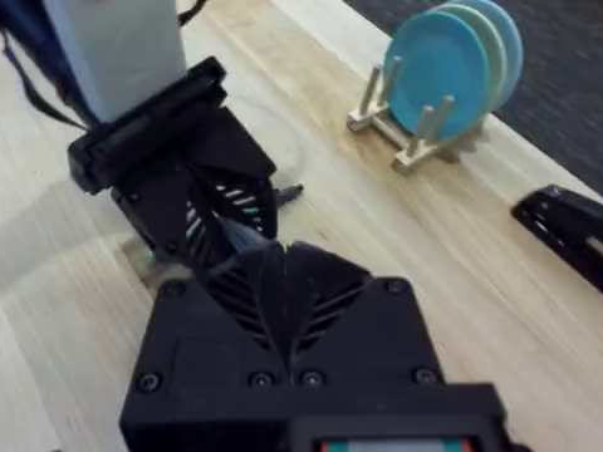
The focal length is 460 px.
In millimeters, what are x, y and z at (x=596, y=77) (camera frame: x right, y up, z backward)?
(1339, 680, -2137)

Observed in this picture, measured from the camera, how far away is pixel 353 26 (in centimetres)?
58.4

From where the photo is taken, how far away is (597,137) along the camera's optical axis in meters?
1.888

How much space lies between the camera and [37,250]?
0.355 m

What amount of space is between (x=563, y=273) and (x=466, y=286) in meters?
0.091

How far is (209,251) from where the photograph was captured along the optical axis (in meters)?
0.273

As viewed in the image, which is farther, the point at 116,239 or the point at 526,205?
the point at 526,205

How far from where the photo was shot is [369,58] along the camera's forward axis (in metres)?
0.549

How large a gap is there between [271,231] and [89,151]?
119 millimetres

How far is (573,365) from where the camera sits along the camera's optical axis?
1.166ft

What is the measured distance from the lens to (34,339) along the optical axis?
0.316m

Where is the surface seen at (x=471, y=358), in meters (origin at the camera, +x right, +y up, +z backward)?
(0.126, -0.099, -0.349)

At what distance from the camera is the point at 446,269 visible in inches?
15.40

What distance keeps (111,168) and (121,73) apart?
48 mm

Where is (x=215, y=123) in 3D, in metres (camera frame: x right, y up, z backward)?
(-0.053, 0.063, -0.278)

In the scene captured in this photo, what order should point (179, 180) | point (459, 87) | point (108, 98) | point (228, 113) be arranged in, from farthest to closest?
point (459, 87)
point (228, 113)
point (179, 180)
point (108, 98)

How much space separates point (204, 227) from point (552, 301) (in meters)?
0.292

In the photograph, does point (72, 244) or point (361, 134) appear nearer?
point (72, 244)

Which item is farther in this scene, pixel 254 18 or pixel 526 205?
pixel 254 18

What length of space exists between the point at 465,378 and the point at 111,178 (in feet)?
0.908

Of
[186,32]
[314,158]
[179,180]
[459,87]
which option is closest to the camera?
[179,180]

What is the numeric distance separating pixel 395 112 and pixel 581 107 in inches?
75.11

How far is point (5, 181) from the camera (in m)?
0.388
